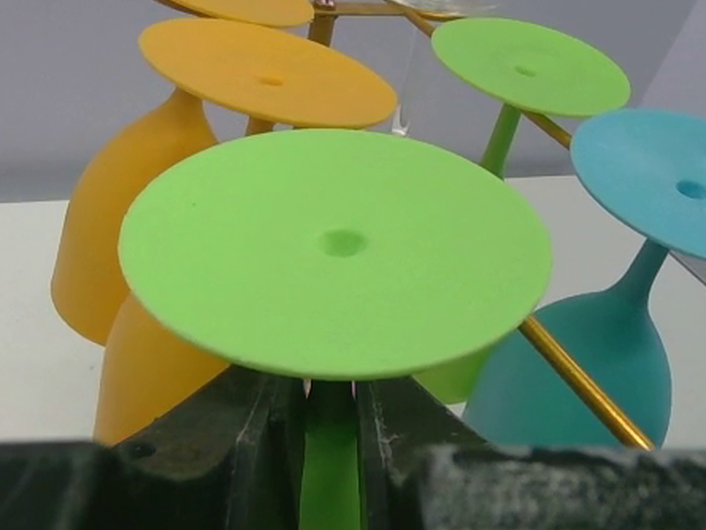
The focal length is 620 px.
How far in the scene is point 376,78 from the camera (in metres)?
0.20

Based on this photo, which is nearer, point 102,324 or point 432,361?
point 432,361

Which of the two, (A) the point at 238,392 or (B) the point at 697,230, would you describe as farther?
(B) the point at 697,230

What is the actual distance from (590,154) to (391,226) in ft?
0.33

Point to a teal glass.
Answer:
(690, 188)

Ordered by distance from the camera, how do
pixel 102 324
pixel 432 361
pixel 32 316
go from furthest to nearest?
pixel 32 316 → pixel 102 324 → pixel 432 361

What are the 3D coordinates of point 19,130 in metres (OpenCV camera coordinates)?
(-0.332, -0.134, 0.615)

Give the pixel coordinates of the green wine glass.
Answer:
(333, 253)

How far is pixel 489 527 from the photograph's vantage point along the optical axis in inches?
1.24

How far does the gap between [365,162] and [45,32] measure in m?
0.55

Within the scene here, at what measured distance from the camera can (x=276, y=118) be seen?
0.510ft

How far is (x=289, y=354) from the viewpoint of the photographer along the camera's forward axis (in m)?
0.09

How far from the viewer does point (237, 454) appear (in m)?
0.07

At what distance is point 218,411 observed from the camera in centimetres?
8.8

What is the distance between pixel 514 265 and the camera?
4.10 inches

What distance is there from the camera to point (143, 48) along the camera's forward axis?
6.42 inches

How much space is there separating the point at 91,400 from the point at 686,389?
565 millimetres

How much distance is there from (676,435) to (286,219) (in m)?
0.59

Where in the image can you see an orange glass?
(264,69)

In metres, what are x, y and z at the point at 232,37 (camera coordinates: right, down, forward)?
(-0.037, -0.071, 0.191)
